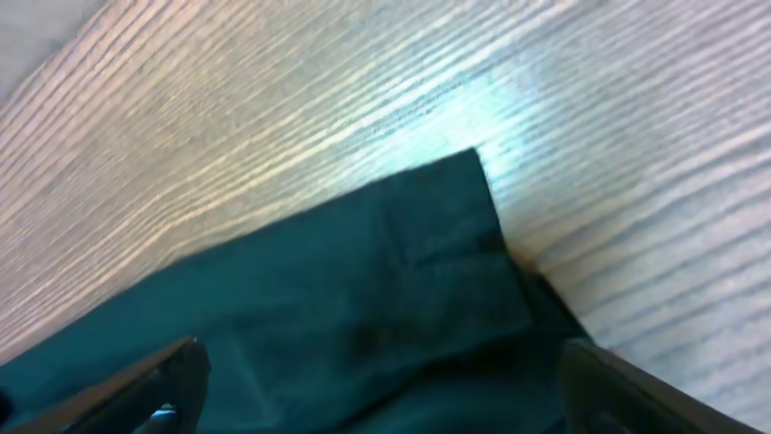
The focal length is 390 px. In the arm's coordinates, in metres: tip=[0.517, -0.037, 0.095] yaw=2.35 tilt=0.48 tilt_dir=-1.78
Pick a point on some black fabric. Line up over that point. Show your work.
Black fabric: at (374, 321)
Going straight down, the gripper lands at: (439, 281)
Offset right in the image ≈ -0.034 m
Offset up in the image ≈ -0.023 m
Image right, in the arm's axes = (cos(yaw), sin(yaw)) = (cos(2.35), sin(2.35)) = (-0.703, 0.711)
Image up, in the arm's axes = (-sin(yaw), cos(yaw)) = (-0.711, -0.703)
Move = offset right · image right + offset up · image up = -0.034 · (-0.703, 0.711) + (-0.023) · (-0.711, -0.703) = (0.040, -0.008) m
Target = tip + move = (0.517, -0.037) + (0.040, -0.008) = (0.557, -0.045) m
Length of the move = √(0.040² + (-0.008)²) = 0.041 m
Lined up before the move (within 0.02 m)? 0.041 ≥ 0.02, so no
